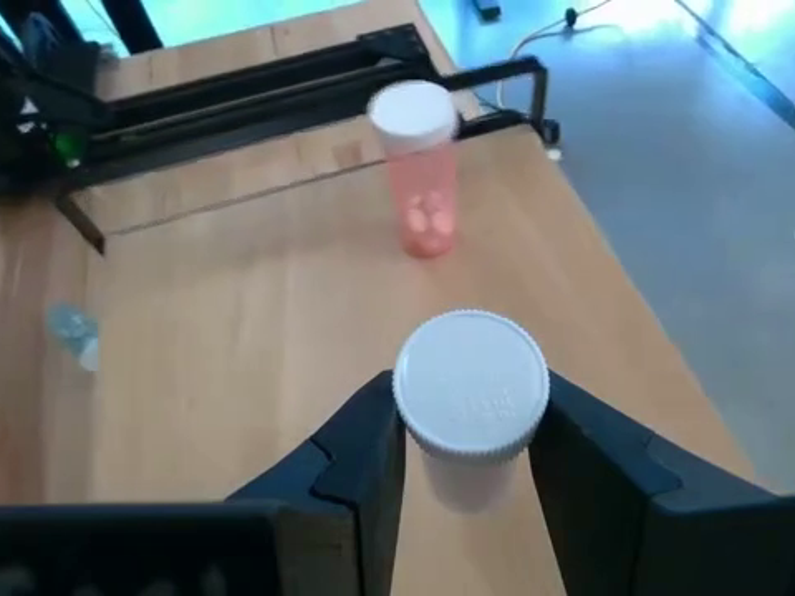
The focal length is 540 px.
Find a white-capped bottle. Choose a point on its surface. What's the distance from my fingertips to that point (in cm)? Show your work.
Where the fingertips would meet: pixel (473, 389), depth ≈ 10.9 cm
White-capped bottle: pixel (471, 394), depth ≈ 8.7 cm
Ahead = object depth − fingertip depth = 8.7 − 10.9 = -2.2 cm
Right of the fingertips ≈ -0.3 cm
Down from the fingertips ≈ -0.3 cm
Total distance = √(ahead² + right² + down²) = √((-2.2)² + (-0.3)² + (-0.3)²) = 2.2 cm
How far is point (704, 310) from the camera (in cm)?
130.3
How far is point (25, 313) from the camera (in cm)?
39.5
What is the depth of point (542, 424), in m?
0.09
